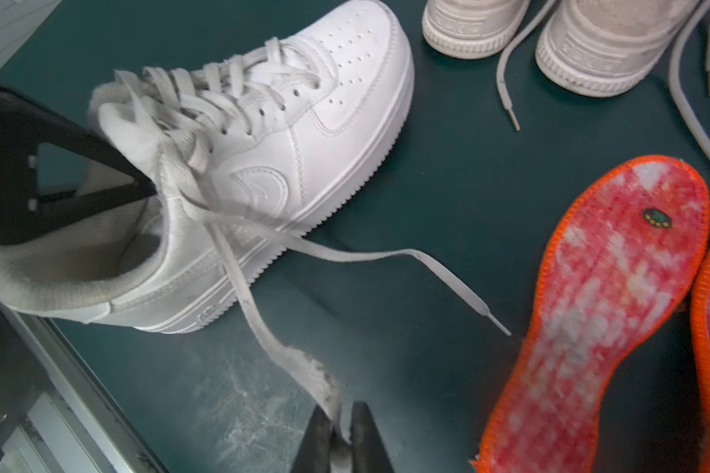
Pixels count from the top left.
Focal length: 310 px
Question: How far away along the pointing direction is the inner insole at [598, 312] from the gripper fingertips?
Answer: Along where the gripper points, the separation between its tips and the inner insole at [598, 312] is 92 mm.

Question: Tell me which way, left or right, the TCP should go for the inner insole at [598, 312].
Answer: The lateral correction needed for the inner insole at [598, 312] is to the right.

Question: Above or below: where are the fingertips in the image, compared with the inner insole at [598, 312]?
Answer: The fingertips appear below the inner insole at [598, 312] in the image.

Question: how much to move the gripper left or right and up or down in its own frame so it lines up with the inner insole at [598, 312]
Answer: The in-plane displacement from the gripper axis to the inner insole at [598, 312] amounts to 159 mm right and 28 mm down.

